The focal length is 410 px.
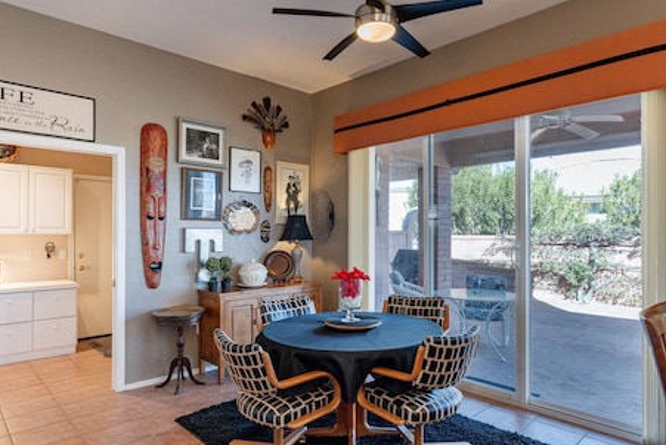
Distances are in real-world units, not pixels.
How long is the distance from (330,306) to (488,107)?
2.70 m

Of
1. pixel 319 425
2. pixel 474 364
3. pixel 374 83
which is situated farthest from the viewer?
pixel 374 83

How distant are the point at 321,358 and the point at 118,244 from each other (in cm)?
233

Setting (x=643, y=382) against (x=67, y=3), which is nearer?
(x=643, y=382)

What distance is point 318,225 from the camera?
4915 mm

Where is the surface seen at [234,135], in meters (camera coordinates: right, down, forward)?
(-1.03, -0.91, 4.44)

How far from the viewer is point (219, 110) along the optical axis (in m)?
4.34

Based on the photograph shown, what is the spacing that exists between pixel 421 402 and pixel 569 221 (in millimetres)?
1858

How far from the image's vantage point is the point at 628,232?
2783mm

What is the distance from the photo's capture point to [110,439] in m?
2.84

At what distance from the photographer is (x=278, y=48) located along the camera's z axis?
384 cm

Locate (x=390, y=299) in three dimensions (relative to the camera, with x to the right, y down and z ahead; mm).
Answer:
(499, 657, 3508)

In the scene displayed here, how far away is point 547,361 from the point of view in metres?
3.17

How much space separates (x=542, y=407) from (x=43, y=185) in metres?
5.62

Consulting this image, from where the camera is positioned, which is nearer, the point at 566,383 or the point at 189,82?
the point at 566,383

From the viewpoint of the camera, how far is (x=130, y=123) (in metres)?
3.81

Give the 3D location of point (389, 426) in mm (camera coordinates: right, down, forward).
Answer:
(405, 1452, 2909)

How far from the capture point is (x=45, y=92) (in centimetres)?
339

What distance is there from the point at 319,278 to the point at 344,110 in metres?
1.95

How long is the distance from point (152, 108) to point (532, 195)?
11.3 ft

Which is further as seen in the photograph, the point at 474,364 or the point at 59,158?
the point at 59,158

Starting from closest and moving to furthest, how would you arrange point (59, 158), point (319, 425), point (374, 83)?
point (319, 425) < point (374, 83) < point (59, 158)

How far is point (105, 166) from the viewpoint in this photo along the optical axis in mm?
5645
